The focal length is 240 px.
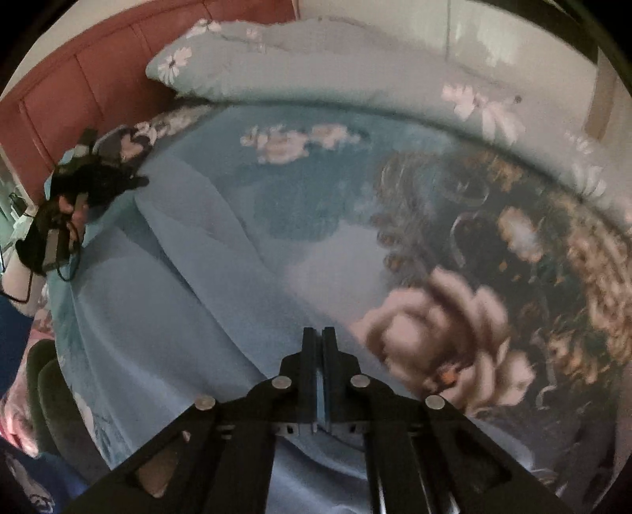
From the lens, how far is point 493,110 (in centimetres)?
30.0

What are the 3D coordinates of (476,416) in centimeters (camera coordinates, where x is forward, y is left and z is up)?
(12.7, -12.1, -10.7)

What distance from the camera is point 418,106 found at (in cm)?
34.3

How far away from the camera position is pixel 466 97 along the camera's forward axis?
329mm

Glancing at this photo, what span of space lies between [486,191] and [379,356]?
0.862 ft

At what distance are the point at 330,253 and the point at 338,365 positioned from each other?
0.141 meters

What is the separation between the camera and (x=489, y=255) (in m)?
0.201

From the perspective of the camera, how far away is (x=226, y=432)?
6.1cm

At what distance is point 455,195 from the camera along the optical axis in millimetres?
251

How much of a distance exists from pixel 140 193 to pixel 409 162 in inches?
16.81

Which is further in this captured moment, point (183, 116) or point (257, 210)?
point (183, 116)

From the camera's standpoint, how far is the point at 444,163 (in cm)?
28.9

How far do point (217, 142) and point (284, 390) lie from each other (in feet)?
1.594

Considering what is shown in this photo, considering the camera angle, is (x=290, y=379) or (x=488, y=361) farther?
(x=488, y=361)

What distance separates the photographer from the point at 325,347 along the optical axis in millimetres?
107

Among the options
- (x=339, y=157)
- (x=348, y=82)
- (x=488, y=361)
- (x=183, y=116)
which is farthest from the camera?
(x=183, y=116)

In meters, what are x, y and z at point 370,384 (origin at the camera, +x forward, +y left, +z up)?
(0.078, -0.020, -0.039)

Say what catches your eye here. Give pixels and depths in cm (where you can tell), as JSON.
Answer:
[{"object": "red-brown headboard", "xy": [79, 83]}, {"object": "dark floral bedspread", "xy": [506, 253], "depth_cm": 19.9}, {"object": "pale flowered duvet", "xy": [316, 67], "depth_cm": 47.3}, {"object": "light blue garment", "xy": [178, 285], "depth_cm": 21.3}]
